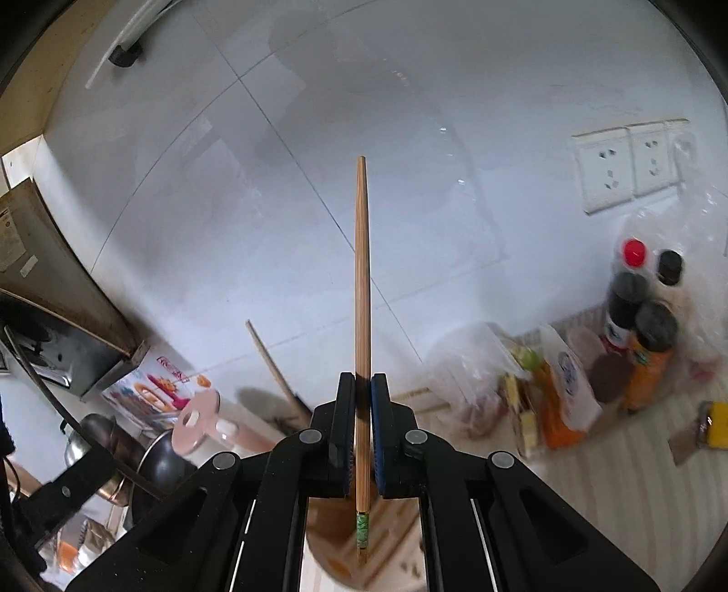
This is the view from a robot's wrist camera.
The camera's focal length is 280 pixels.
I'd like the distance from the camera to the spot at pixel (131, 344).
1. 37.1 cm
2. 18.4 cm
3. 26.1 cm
1.
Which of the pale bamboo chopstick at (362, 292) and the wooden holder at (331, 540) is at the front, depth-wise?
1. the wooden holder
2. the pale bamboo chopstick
2.
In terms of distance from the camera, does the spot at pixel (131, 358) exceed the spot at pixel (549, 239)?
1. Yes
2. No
1.
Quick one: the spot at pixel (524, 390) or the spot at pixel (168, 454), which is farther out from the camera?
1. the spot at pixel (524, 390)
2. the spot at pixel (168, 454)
2.
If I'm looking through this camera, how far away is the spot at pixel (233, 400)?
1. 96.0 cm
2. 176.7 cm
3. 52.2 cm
3.
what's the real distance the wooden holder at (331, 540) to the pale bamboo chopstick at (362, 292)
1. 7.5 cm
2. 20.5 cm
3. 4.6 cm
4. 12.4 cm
2.
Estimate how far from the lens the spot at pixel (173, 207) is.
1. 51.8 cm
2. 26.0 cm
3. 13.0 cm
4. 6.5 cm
2.
